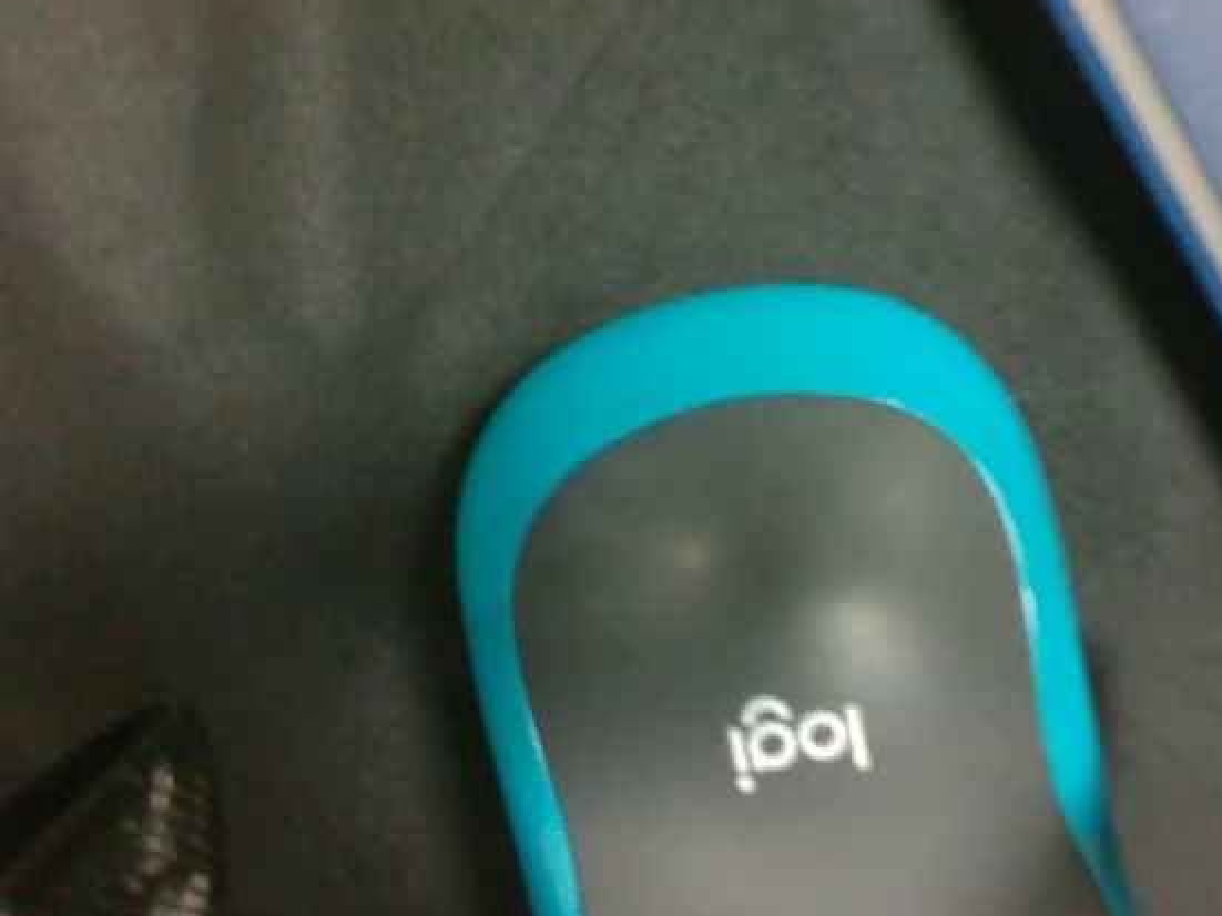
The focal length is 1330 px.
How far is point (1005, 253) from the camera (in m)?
0.133
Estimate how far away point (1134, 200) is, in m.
0.133
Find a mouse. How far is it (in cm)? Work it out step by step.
Position in the image: (766, 597)
Edges: (483, 714), (1072, 593)
Apparent size = sqrt((1072 - 483)**2 + (714 - 593)**2) = 601 px
Real size ~ 5.3 cm
Distance from the camera = focal length * real size / apparent size = 1330 * 5.3 / 601 = 11.7 cm
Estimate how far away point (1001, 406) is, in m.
0.120
